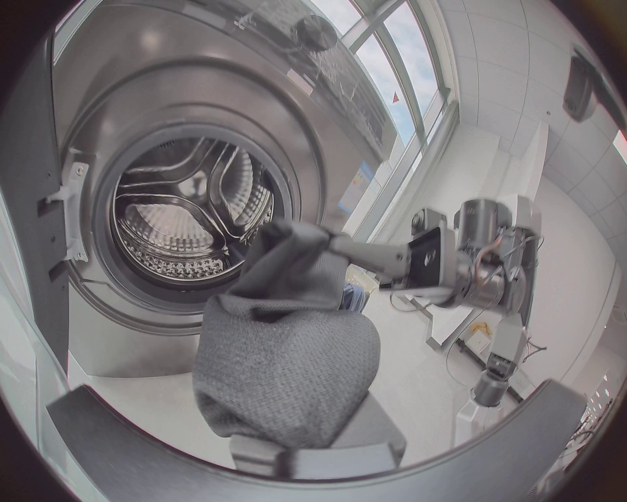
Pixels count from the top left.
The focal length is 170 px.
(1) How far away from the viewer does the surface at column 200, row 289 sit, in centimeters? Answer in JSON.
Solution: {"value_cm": 32.1}
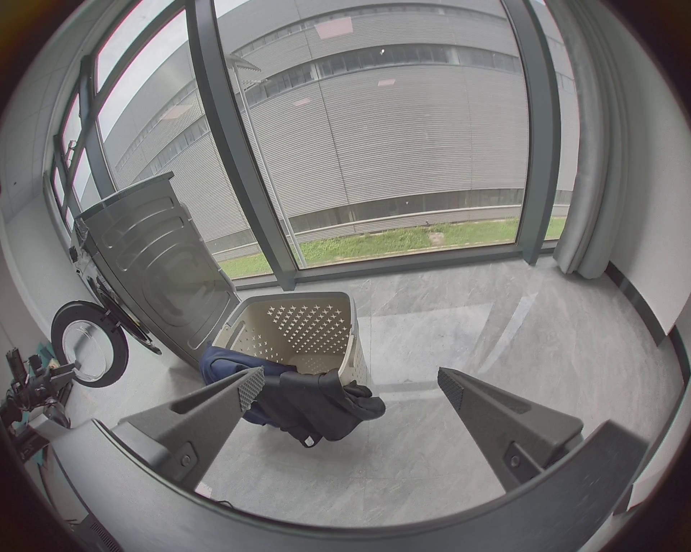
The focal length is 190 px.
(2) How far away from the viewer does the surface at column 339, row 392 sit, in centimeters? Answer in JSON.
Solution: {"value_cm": 29.1}
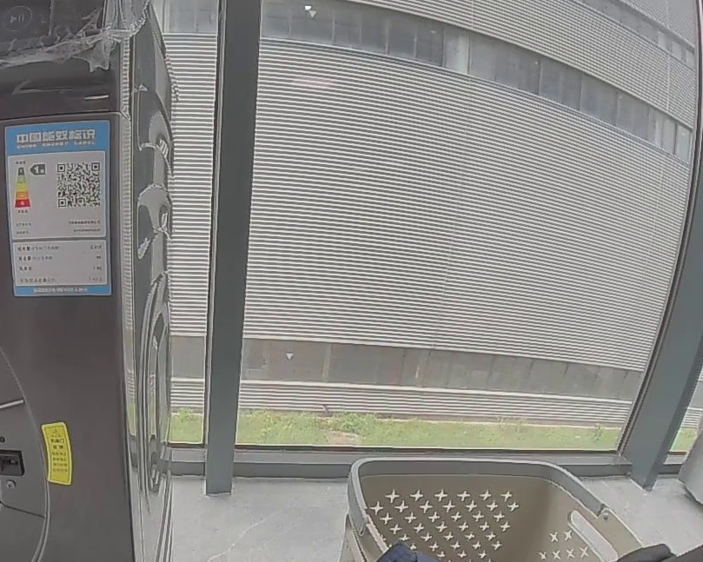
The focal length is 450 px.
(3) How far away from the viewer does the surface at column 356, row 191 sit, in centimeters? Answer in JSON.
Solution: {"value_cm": 114.3}
